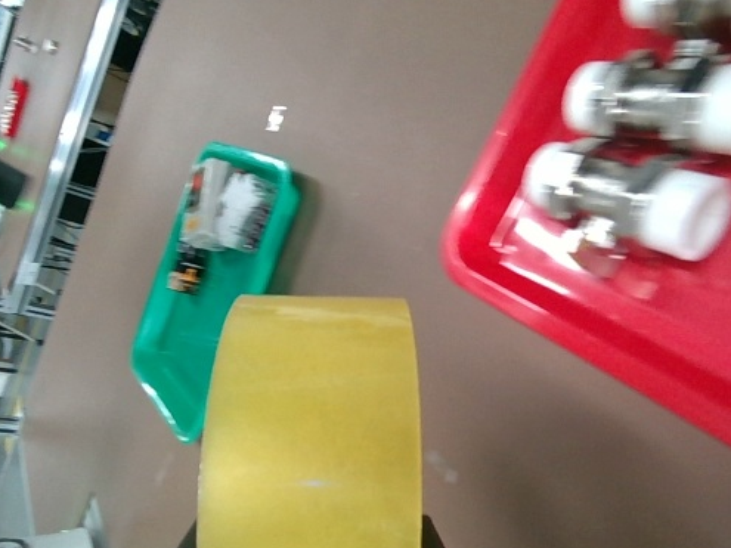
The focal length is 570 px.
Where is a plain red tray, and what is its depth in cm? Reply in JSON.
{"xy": [719, 337], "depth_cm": 28.6}
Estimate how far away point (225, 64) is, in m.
0.847
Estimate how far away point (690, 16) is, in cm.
28.5
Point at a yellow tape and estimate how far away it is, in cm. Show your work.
Pixel: (310, 466)
Edge pixels: (200, 488), (420, 488)
Size in pixels = 420 - 200 = 220 px
Real size ≈ 5.1 cm
Distance = focal length × real size / size in pixels = 570 × 5.1 / 220 = 13.2 cm
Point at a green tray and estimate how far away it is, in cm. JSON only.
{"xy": [182, 325], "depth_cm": 76.9}
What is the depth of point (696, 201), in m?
0.266
